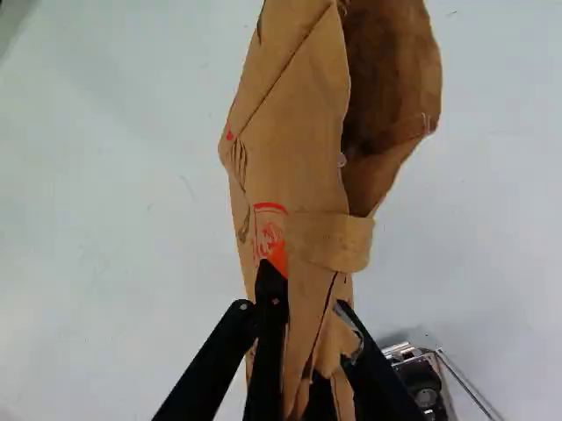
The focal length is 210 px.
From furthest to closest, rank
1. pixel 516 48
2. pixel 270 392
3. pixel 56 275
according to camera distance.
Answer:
pixel 56 275 > pixel 516 48 > pixel 270 392

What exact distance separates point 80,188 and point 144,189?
0.191 m

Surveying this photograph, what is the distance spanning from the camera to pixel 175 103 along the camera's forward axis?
0.550 meters

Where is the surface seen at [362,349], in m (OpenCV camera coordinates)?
(0.035, 0.062, 0.099)

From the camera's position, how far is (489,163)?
558 mm

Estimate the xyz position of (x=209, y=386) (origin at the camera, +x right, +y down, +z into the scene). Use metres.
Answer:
(-0.034, 0.071, 0.088)

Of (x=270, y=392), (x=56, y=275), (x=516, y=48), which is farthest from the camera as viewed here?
(x=56, y=275)

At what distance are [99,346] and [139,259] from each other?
0.347 m

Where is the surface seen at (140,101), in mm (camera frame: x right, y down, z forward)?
(-396, -315, 551)

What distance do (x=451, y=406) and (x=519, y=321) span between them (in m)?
0.338

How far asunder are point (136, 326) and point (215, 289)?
0.288 m

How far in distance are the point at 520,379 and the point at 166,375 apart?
3.874 ft

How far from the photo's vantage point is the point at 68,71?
1.782 ft

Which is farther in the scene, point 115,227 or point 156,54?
point 115,227

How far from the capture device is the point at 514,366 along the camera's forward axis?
0.653 metres

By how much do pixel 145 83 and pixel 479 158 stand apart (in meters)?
0.917

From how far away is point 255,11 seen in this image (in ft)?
1.692

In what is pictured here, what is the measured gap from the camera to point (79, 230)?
0.605 m

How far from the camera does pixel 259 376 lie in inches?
3.48

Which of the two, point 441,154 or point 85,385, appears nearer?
point 441,154

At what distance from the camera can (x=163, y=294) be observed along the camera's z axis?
0.628 meters

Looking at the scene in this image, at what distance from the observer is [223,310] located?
63.3cm

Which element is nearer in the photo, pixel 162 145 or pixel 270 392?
pixel 270 392
